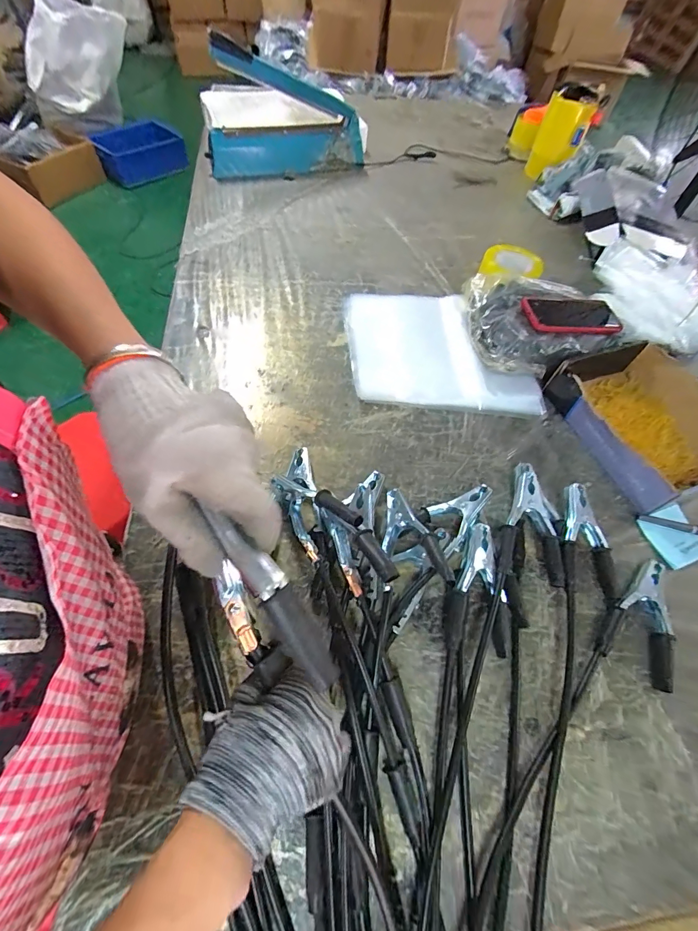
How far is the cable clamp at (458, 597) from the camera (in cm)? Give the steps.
Opposite edges: (477, 523), (503, 658)
Real span ≈ 16.5 cm
Span in pixels = sqrt((503 - 477)^2 + (658 - 523)^2) = 137 px
Focal length ≈ 380 px
Depth = focal length * real span / span in pixels = 380 * 16.5 / 137 = 45.8 cm
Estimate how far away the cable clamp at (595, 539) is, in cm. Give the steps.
Opposite edges: (572, 483), (611, 606)
Real span ≈ 16.9 cm
Span in pixels = sqrt((611 - 572)^2 + (606 - 483)^2) = 129 px
Depth = focal length * real span / span in pixels = 380 * 16.9 / 129 = 49.8 cm
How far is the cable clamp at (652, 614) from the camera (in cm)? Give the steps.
Opposite edges: (658, 562), (654, 689)
Real span ≈ 15.4 cm
Span in pixels = sqrt((658 - 654)^2 + (689 - 562)^2) = 127 px
Depth = focal length * real span / span in pixels = 380 * 15.4 / 127 = 46.1 cm
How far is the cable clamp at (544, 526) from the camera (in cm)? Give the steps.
Opposite edges: (519, 463), (562, 586)
Real span ≈ 17.2 cm
Span in pixels = sqrt((562 - 519)^2 + (586 - 463)^2) = 130 px
Depth = focal length * real span / span in pixels = 380 * 17.2 / 130 = 50.3 cm
